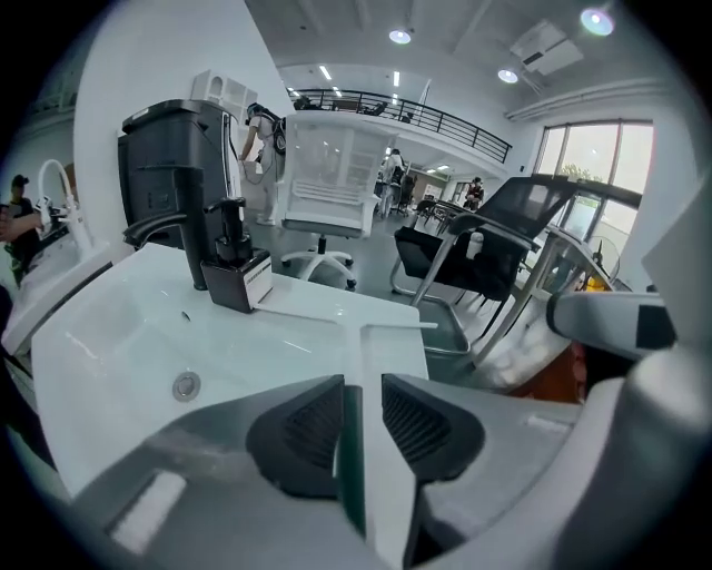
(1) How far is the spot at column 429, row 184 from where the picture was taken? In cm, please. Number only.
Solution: 442.8
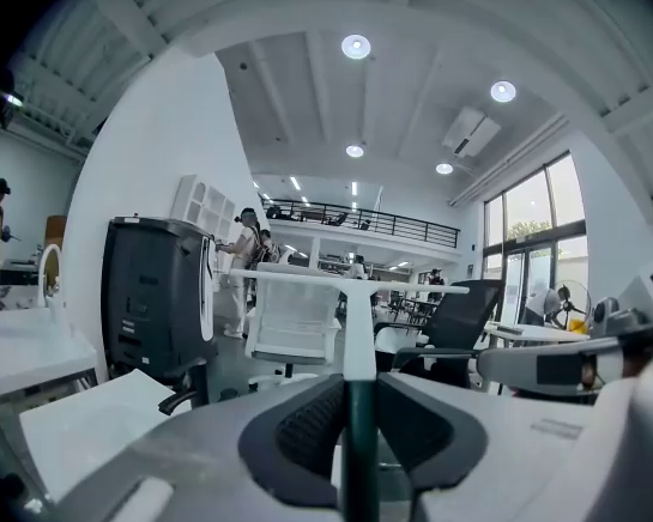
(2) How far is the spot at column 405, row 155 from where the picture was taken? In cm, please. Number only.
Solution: 492.9
